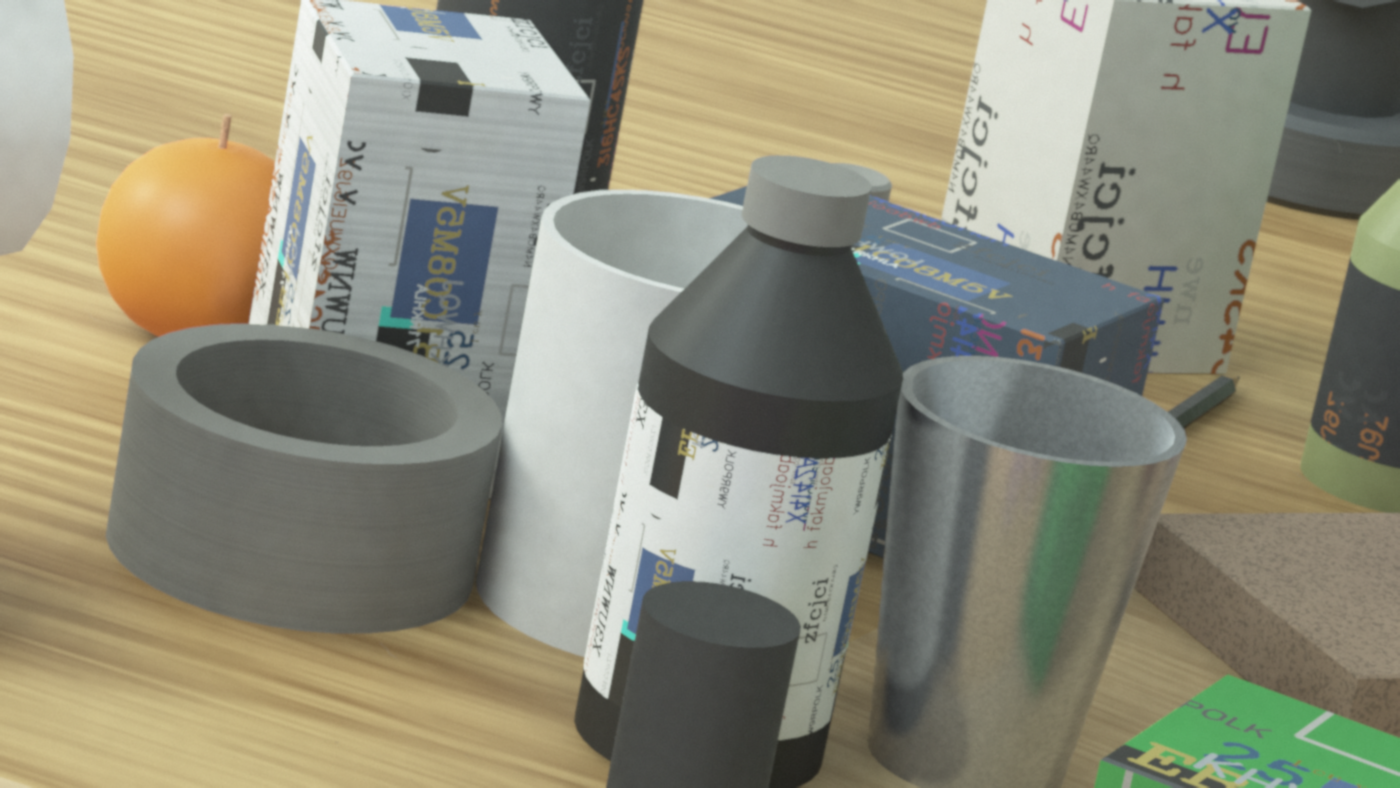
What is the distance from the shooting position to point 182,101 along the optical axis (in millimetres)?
1670

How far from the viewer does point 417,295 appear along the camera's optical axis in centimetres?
133.5

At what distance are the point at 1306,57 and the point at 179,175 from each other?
0.547 m

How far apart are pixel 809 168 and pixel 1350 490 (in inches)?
14.59

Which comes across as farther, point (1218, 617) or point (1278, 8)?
point (1278, 8)

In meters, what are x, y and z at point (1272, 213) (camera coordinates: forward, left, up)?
(1.790, -0.213, 0.067)

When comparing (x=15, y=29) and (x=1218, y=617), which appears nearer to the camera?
(x=15, y=29)

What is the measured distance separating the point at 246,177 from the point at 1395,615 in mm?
358

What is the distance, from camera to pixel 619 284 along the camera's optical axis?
1239mm

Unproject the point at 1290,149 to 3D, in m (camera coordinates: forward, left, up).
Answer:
(1.790, -0.219, 0.091)

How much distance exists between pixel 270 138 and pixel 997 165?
0.254m

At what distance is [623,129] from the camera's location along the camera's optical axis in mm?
1737

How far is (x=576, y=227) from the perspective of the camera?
1.297 metres

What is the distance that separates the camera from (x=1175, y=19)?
1.532 meters

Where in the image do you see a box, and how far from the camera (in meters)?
(417, 182), 1.323 meters

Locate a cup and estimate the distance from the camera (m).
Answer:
[1008, 564], 1.193 m

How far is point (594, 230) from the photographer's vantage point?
1303 mm

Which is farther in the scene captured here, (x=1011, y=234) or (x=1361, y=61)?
(x=1361, y=61)

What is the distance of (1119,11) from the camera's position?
152.1 centimetres
